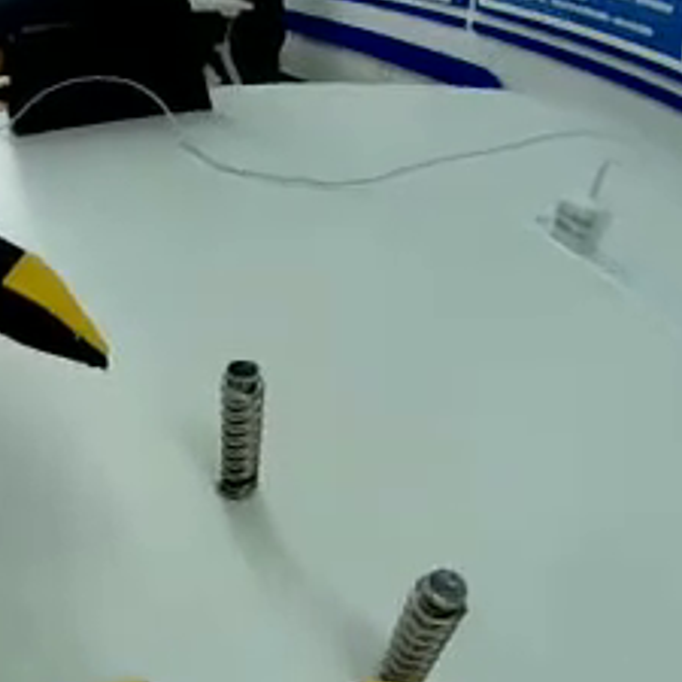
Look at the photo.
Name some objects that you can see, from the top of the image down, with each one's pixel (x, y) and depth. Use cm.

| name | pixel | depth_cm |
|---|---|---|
| white plug | [580, 225] | 44.0 |
| metal spring | [240, 383] | 21.3 |

